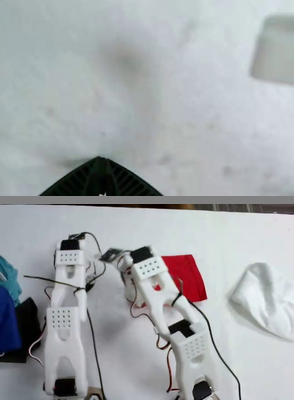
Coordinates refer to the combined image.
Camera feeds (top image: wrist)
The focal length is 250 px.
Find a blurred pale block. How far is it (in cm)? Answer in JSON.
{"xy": [274, 47], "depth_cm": 11.4}
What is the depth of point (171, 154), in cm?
14.4
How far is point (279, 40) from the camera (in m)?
0.11
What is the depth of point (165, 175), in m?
0.15
